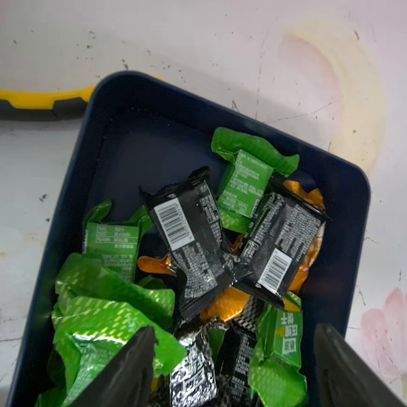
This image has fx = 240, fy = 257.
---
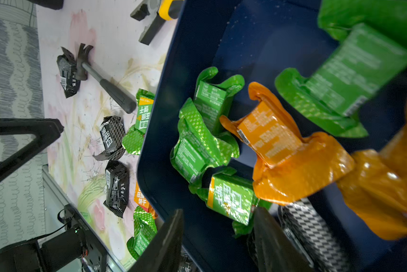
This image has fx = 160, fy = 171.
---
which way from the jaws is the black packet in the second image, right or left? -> left
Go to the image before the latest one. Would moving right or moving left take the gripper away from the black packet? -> left
